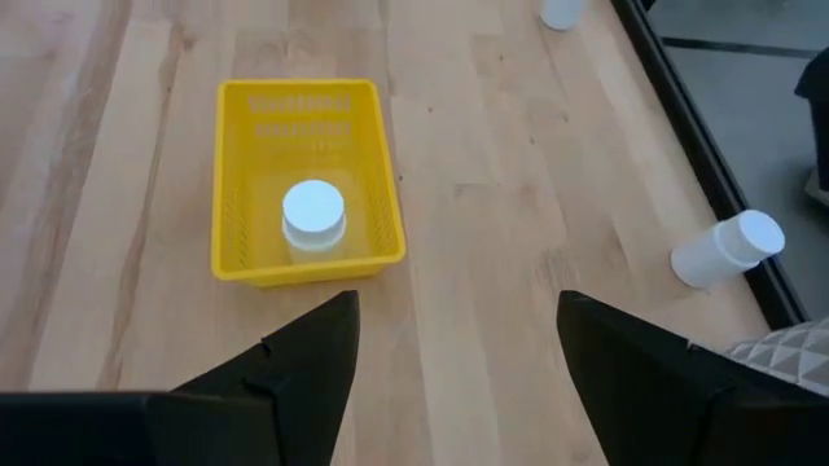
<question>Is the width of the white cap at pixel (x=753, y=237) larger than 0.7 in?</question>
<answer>yes</answer>
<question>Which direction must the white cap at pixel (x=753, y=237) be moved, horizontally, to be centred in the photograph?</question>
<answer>left</answer>
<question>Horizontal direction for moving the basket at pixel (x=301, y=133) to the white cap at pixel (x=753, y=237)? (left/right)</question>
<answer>right</answer>
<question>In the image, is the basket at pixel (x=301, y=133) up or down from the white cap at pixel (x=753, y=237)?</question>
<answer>up</answer>
